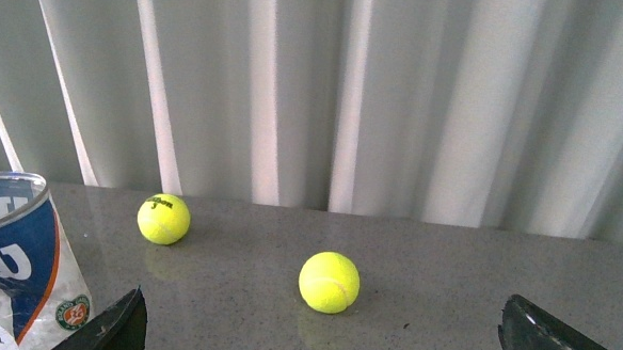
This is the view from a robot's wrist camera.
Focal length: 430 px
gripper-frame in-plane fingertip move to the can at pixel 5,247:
7.1 in to the left, 3.3 in down.
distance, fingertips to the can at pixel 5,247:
9.6 in.
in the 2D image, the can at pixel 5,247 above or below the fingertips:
Above.
